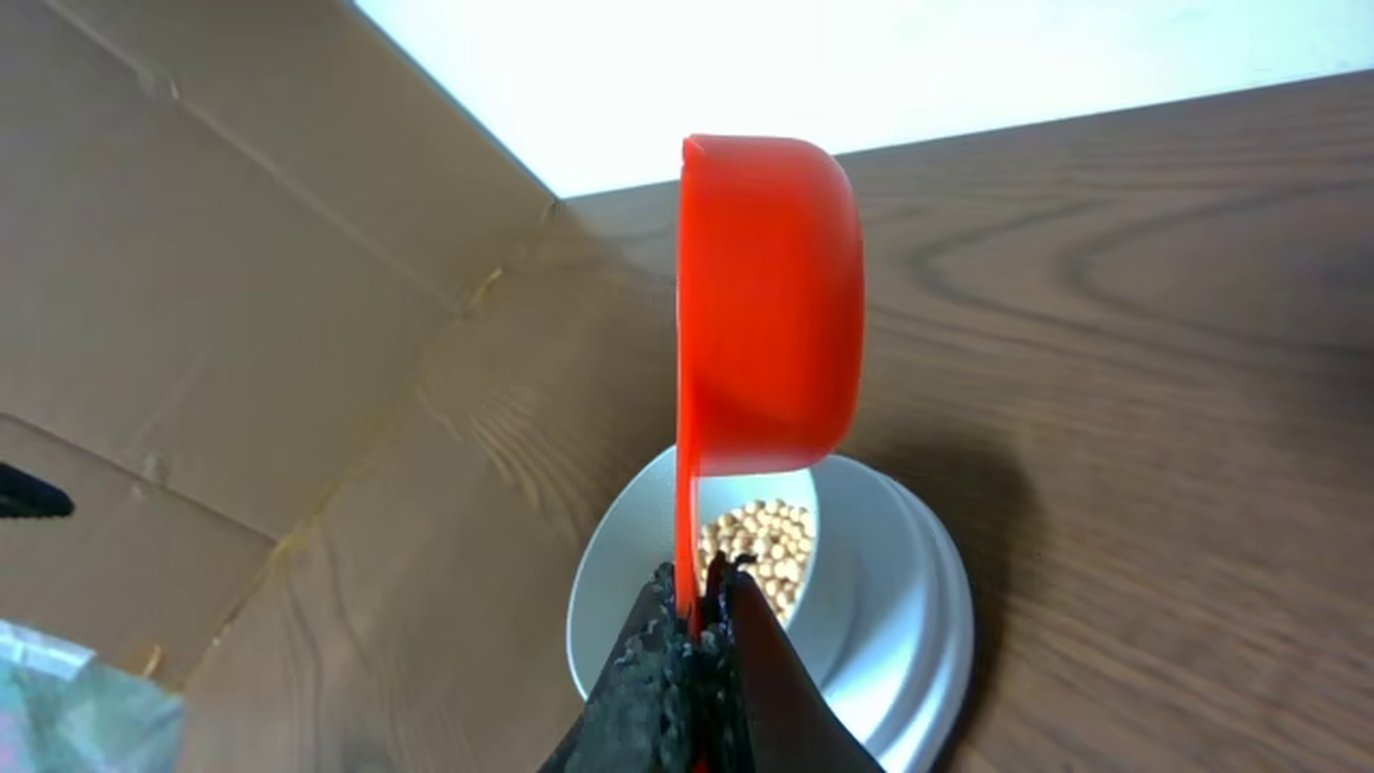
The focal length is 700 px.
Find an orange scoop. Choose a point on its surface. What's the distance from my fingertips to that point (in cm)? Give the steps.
Where the fingertips would meet: pixel (678, 639), depth ≈ 9.5 cm
Orange scoop: pixel (769, 239), depth ≈ 10.0 cm
Ahead = object depth - fingertip depth = 10.0 - 9.5 = 0.5 cm
Right of the fingertips ≈ 1.3 cm
Down from the fingertips ≈ -5.5 cm
Total distance = √(ahead² + right² + down²) = √(0.5² + 1.3² + (-5.5)²) = 5.7 cm
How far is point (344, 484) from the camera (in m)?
0.907
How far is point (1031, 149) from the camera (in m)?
0.393
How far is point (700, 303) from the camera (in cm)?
9.8
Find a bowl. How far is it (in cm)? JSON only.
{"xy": [632, 540], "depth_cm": 30.7}
